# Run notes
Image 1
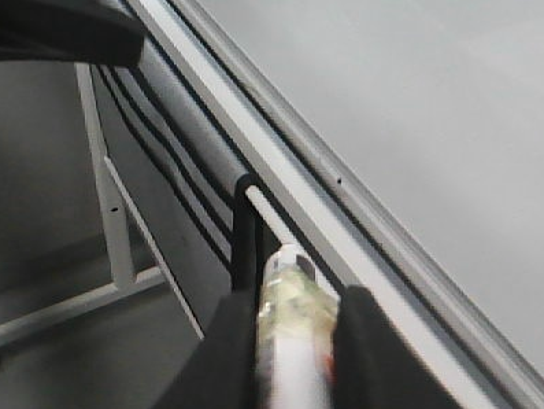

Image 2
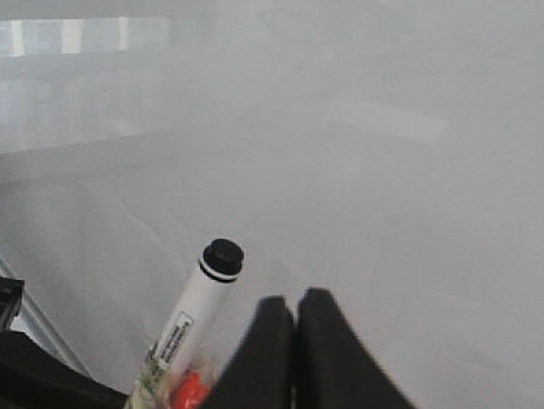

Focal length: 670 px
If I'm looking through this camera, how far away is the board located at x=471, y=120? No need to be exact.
Approx. 19 centimeters.

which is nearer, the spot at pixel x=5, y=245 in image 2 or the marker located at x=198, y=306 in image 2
The marker located at x=198, y=306 in image 2.

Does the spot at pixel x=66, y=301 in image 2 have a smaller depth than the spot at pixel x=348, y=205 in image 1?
No.

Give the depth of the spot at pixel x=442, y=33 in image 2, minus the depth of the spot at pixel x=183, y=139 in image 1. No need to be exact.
-39 centimeters.

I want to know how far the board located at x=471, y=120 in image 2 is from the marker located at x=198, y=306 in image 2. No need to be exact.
Approx. 12 centimeters.

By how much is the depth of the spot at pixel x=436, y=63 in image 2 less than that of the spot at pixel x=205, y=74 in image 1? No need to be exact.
29 centimeters.

